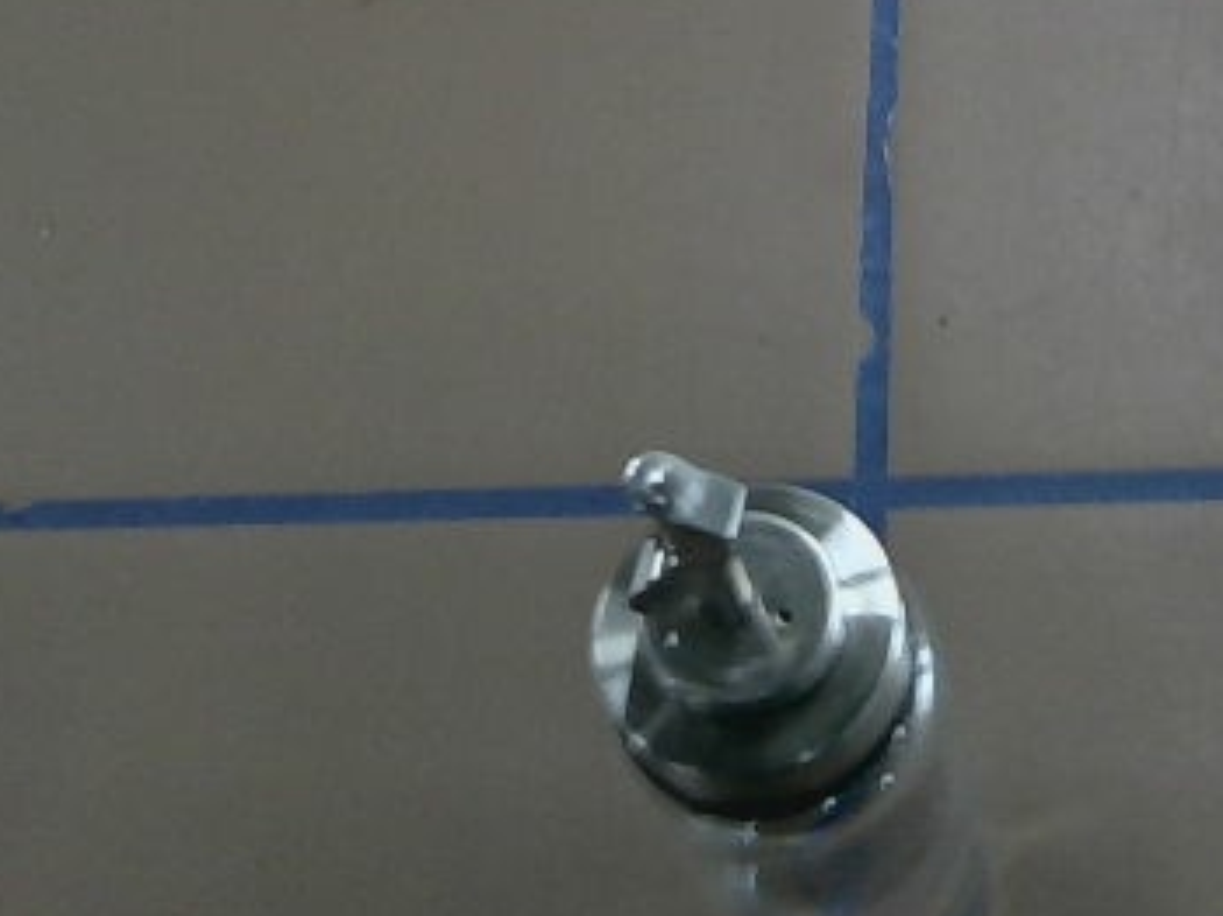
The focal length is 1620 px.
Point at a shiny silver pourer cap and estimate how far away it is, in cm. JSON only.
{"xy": [756, 634], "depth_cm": 25.5}
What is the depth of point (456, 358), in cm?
50.1
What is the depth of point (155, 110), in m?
0.583
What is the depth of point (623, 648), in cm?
26.5
